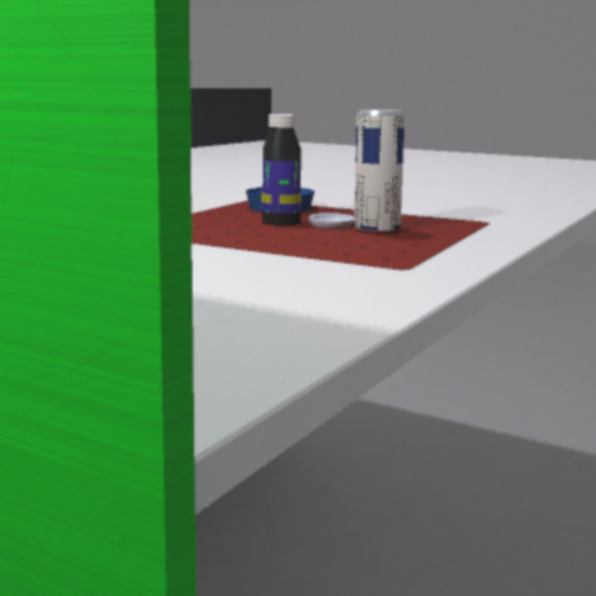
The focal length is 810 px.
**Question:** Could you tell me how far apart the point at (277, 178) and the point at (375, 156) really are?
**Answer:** 12.0 cm

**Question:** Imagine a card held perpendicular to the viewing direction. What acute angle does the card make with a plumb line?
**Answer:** 15 degrees

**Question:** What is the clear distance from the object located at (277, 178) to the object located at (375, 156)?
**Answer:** 6.7 cm

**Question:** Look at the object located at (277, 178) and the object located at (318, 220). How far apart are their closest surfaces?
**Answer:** 1.1 cm

